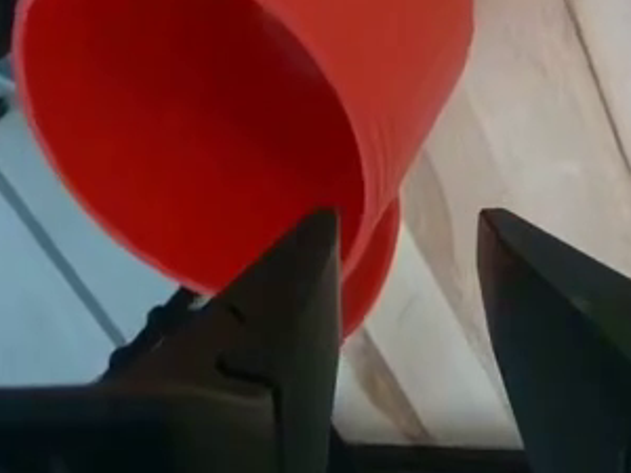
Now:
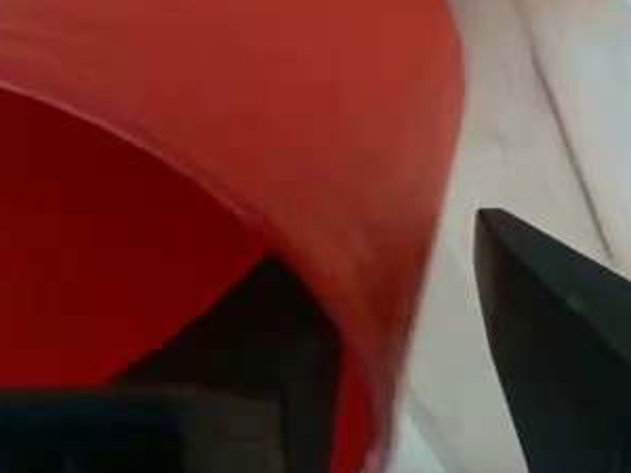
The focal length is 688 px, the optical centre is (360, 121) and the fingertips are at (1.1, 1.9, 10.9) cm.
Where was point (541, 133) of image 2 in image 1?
[572, 61]
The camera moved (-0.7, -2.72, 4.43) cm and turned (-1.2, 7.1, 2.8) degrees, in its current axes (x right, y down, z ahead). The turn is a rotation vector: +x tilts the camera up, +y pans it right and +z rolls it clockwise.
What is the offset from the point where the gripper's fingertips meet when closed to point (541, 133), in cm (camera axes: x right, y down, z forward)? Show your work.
Match in image 1: (572, 61)
Lens distortion: small
Corrected for the turn = (572, 61) rotated by (1.2, -7.1, -2.8) degrees = (479, 40)
Disparity in y = 40 - 133 = -93 px
Pixels from centre = 40 - 121 = -81 px
Depth = (focal length * move down - pixels from centre * move ahead) / disparity = (688 * (-2.72) - (-81) * 4.43) / (-93) = (-1871.36 - (-358.83)) / (-93) = -1512.53 / (-93) = 16.3 cm
Right of the camera = (x - centre x) * depth / focal length = (541 - 360) * 16.3 / 688 = 4.3 cm
Down from the camera = (y - centre y) * depth / focal length = (133 - 121) * 16.3 / 688 = 0.3 cm
Offset = (right, down, depth) - fingertips = (4.3, 0.3, 16.3) - (1.1, 1.9, 10.9) = (3.2, -1.6, 5.4) cm
Between the fingers? no
